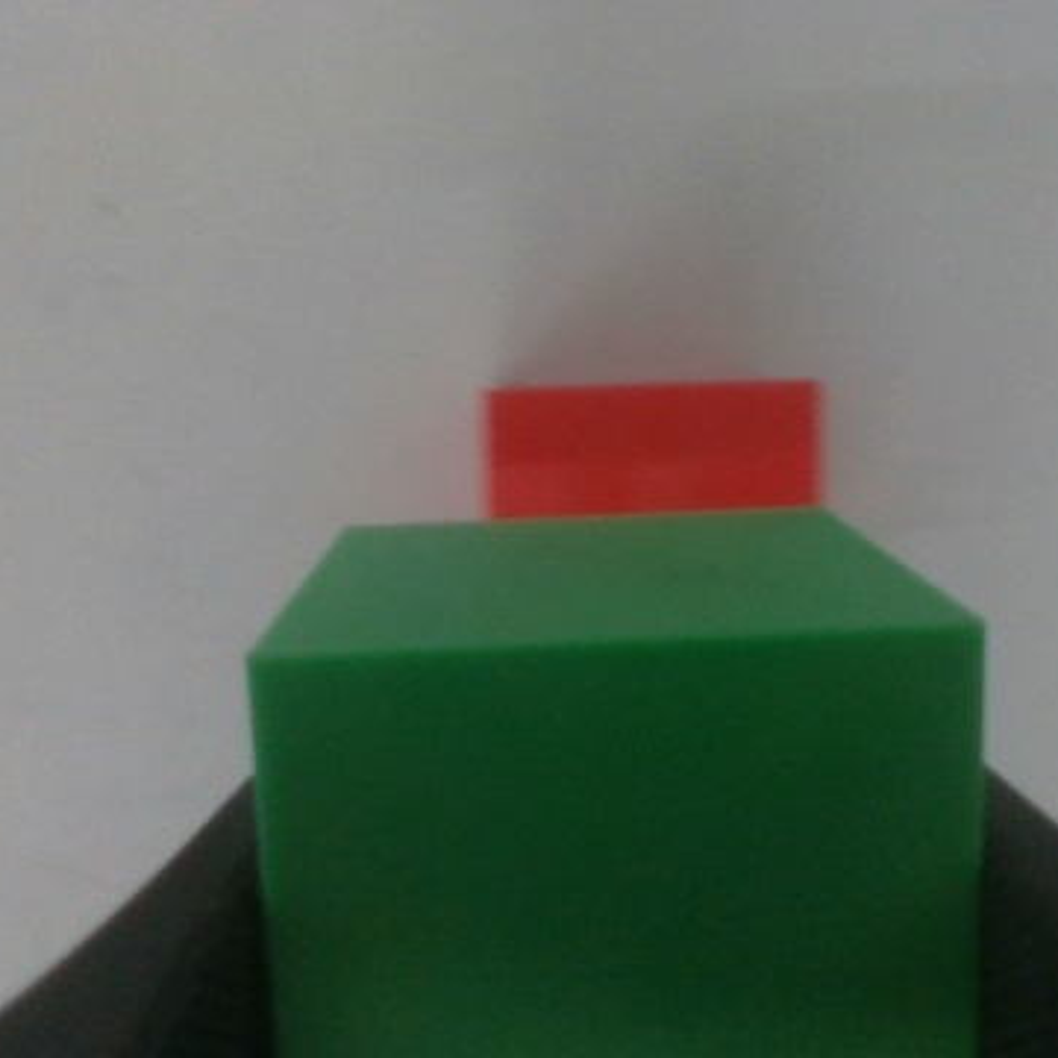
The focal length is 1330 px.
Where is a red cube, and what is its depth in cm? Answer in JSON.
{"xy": [656, 451], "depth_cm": 23.9}
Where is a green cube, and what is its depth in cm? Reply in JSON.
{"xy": [621, 780], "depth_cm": 10.3}
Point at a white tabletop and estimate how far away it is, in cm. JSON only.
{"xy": [1, 351], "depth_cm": 23.9}
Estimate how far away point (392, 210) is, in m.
0.24
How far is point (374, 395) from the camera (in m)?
0.24
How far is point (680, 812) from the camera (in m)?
0.10
